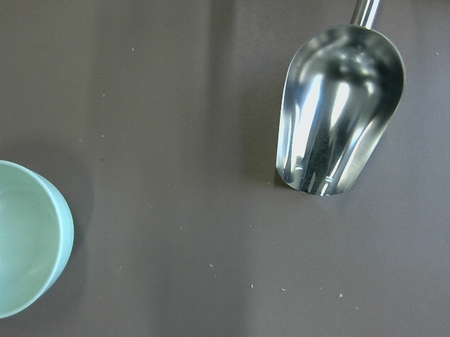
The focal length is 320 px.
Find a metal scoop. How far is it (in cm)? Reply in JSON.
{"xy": [346, 76], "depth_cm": 29.5}
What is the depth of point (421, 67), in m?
0.309
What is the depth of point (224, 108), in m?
0.324
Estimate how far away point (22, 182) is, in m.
0.318
